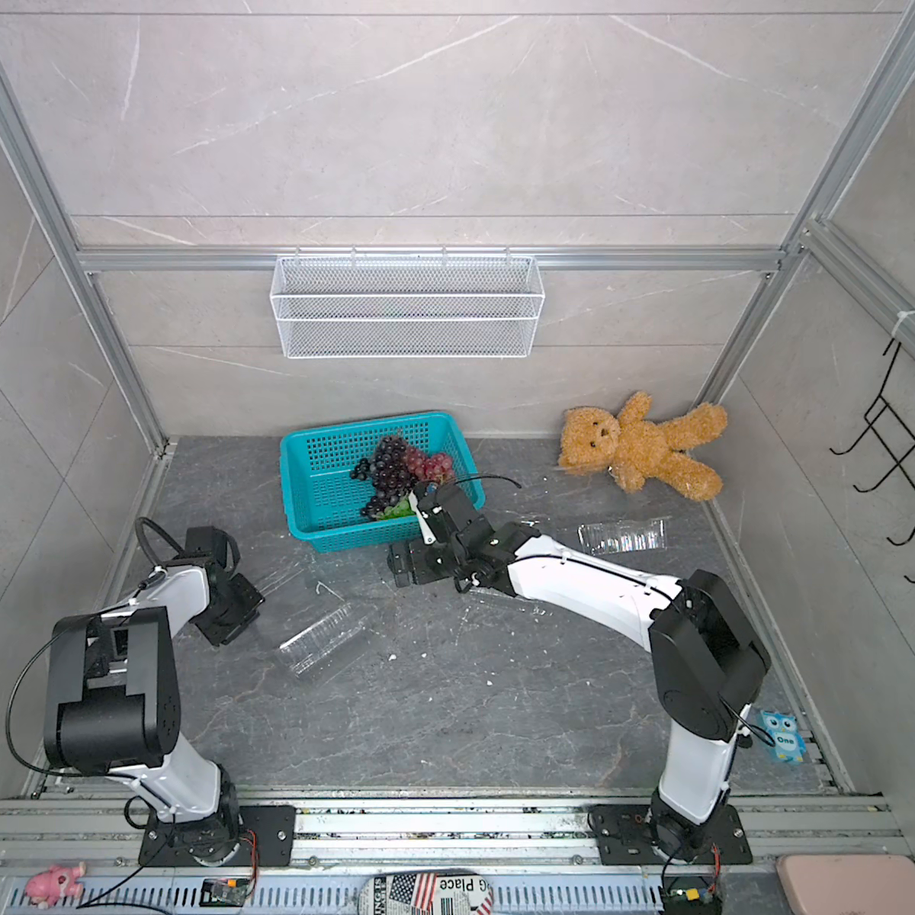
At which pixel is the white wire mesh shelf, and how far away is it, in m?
(497, 313), 0.901 m
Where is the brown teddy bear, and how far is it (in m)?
(594, 441), 1.113 m
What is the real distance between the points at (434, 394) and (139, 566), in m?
0.672
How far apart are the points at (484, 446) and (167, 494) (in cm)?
67.7
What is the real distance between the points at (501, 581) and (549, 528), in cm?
44.7
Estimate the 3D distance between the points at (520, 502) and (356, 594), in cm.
38.4
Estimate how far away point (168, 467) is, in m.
1.216
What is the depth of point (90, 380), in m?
1.019
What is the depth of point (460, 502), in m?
0.705
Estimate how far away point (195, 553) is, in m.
0.775
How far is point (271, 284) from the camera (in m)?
0.874
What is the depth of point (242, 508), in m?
1.114
